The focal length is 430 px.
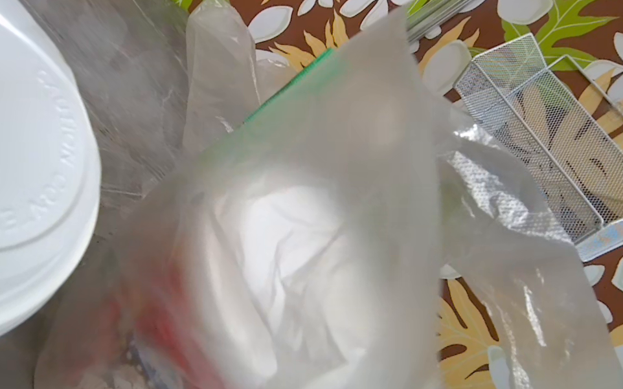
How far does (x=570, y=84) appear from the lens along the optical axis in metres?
0.722

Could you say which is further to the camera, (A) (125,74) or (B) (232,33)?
(B) (232,33)

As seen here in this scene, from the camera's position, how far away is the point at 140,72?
17.91 inches

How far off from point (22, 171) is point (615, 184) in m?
0.744

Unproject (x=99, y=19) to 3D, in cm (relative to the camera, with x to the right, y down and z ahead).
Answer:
(-22.4, -17.2, 42.8)

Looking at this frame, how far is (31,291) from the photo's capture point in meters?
0.081

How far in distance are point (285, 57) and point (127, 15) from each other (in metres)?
0.380

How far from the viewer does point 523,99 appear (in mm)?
749

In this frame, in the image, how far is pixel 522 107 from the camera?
0.748 m

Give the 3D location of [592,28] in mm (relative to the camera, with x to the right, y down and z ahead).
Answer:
(406, -231, 729)

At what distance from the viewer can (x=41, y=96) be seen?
0.301ft

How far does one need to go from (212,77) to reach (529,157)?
1.633 feet

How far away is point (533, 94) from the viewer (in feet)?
2.442

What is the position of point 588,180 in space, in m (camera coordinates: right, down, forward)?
(0.376, -0.019, 0.682)

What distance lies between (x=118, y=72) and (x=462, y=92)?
54.1 centimetres

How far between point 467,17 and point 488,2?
38 mm

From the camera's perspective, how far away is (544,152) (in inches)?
28.18

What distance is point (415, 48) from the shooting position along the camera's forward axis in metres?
0.874

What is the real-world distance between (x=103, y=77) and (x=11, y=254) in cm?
37.1

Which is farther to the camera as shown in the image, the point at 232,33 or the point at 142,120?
the point at 232,33
